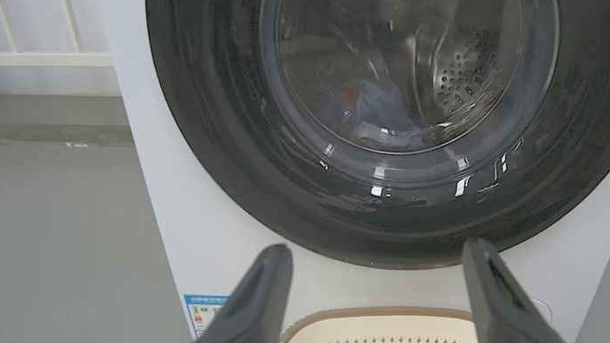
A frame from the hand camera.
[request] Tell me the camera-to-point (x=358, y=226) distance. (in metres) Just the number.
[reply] 0.465
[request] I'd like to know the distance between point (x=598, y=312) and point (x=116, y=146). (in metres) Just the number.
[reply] 1.272
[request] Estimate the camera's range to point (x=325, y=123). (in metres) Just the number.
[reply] 0.475
